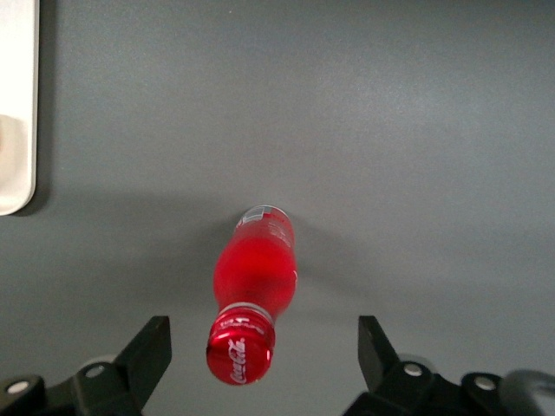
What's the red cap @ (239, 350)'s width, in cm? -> 2.4 cm.
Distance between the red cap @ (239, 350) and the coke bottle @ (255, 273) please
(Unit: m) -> 0.051 m.
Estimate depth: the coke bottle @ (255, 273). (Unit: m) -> 0.169 m.
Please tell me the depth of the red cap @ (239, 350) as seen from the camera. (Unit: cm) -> 12.2 cm.
